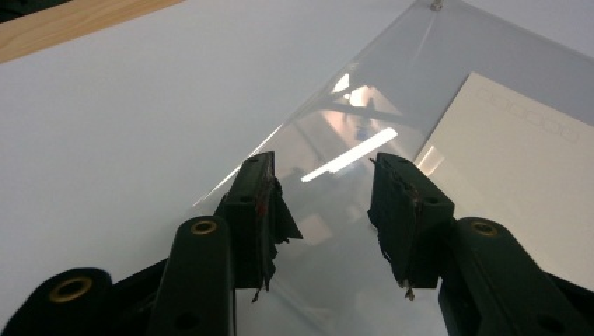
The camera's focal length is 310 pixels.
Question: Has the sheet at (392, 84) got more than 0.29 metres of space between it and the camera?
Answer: no

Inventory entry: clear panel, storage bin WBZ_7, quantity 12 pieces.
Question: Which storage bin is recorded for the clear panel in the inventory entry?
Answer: WBZ_7

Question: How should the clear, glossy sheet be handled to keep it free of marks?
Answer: Hold it by its edges

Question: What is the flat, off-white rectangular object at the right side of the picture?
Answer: A piece of paper or card

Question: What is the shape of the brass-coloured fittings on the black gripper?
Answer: Round, like rings

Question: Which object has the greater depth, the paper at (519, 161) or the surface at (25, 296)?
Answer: The paper at (519, 161) is the more distant one.

